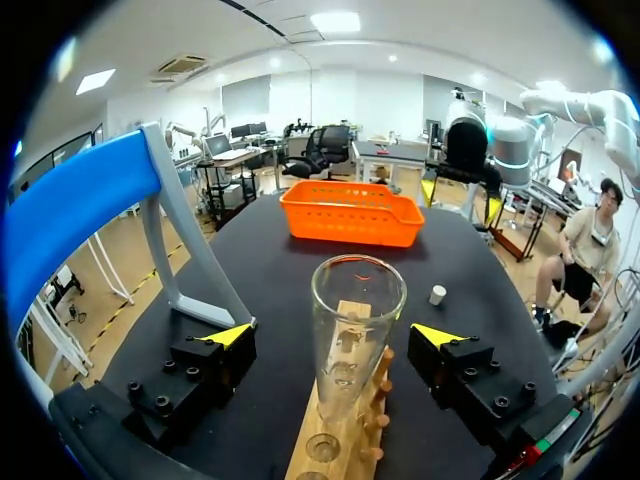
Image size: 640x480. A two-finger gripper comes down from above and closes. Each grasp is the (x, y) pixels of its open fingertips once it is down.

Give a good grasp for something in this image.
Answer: [[426, 290], [447, 306]]

